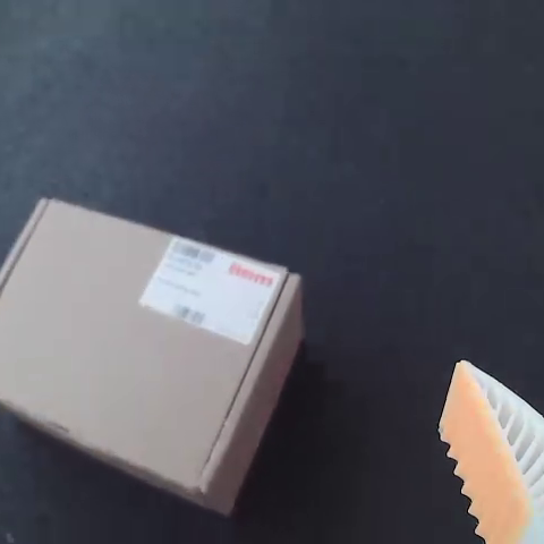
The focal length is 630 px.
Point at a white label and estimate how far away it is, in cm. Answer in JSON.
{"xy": [211, 288], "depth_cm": 34.2}
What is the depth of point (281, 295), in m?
0.336
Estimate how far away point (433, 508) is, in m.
0.346
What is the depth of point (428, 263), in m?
0.428
